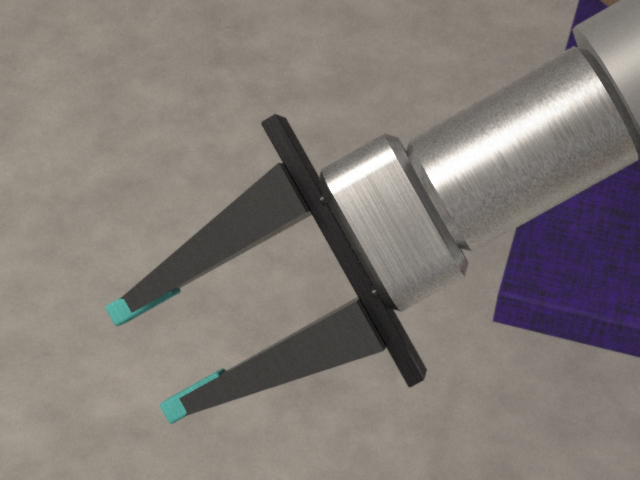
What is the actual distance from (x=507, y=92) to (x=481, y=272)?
1337mm

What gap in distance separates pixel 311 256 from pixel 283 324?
11.4 cm

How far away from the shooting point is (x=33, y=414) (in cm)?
161.1

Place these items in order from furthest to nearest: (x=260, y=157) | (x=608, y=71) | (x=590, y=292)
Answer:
(x=260, y=157), (x=590, y=292), (x=608, y=71)

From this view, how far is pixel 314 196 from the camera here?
0.459 m

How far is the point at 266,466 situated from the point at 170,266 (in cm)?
113.7

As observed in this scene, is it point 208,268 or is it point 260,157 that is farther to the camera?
point 260,157

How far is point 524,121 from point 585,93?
0.066ft

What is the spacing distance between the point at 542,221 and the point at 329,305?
0.813 m

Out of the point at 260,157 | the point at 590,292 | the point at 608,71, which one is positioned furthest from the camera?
the point at 260,157

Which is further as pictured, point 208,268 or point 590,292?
point 590,292

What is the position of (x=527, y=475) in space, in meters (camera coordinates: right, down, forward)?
(0.228, 0.258, 1.581)

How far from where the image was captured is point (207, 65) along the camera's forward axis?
6.630 feet

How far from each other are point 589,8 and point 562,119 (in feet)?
2.215

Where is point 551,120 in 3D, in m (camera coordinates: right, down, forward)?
(0.071, -0.037, 0.441)

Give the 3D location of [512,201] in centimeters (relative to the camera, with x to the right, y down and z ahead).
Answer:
(6.0, -1.2, 44.7)

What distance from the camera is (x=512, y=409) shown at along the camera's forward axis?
1.640 m

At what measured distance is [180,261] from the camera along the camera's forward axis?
464 mm

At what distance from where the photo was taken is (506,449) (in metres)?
1.603

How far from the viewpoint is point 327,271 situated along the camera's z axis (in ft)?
5.808

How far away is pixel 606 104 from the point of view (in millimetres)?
438

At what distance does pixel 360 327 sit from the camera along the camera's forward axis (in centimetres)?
44.9
